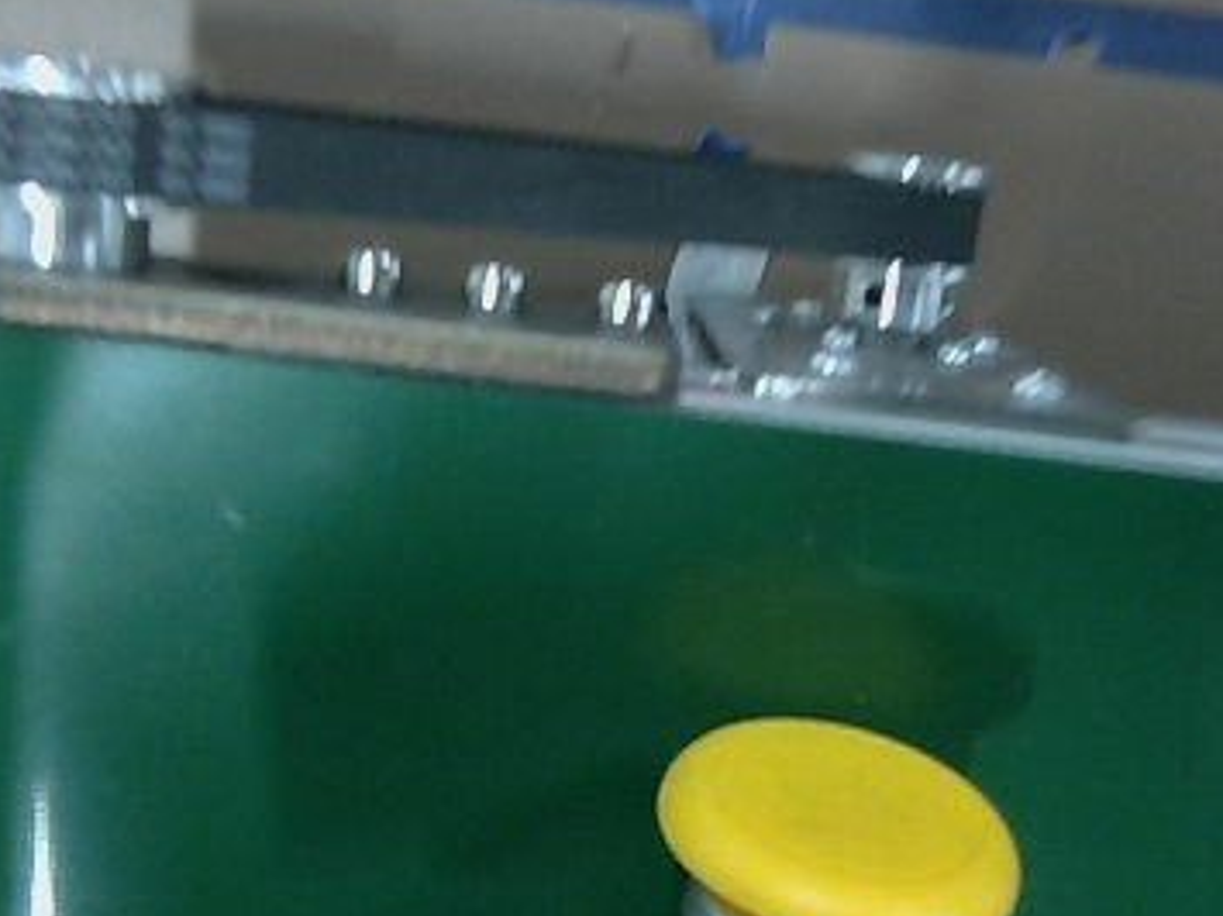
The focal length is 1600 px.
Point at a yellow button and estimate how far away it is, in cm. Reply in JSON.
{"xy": [838, 838], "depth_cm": 16.9}
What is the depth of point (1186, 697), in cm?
18.8
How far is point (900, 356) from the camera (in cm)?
20.0
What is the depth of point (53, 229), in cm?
16.9
